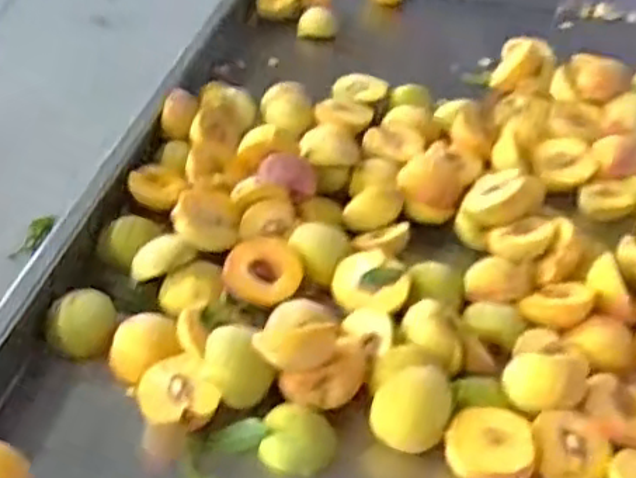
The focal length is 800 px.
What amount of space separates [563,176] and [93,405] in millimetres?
561

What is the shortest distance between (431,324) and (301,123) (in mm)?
404

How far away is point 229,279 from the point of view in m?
0.733

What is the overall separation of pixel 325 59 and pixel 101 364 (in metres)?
0.794

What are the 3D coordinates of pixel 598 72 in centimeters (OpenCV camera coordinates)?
(33.9, -20.1, 100.5)

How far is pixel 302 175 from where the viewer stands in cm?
83.4

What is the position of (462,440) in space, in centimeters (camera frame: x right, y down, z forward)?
(10.7, 15.2, 59.9)

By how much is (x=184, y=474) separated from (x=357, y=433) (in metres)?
0.149

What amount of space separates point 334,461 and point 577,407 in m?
0.196

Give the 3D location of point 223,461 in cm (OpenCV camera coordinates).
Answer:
(-7.5, 17.5, 61.3)

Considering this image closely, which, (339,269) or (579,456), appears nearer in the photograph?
(579,456)

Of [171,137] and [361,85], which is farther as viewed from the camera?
[361,85]

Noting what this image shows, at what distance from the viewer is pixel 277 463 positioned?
606 millimetres

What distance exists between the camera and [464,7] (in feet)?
4.882

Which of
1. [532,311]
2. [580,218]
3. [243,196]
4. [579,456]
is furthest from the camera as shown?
[580,218]

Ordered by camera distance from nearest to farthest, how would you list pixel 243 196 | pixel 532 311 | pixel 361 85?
pixel 532 311
pixel 243 196
pixel 361 85

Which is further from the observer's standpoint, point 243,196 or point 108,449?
point 243,196

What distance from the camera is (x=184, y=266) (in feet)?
2.509

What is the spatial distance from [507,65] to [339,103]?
10.20 inches

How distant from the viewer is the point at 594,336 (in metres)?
0.710

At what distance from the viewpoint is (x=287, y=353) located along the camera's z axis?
2.054 ft

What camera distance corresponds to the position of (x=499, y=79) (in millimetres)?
1075

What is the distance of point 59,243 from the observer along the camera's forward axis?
72.0cm
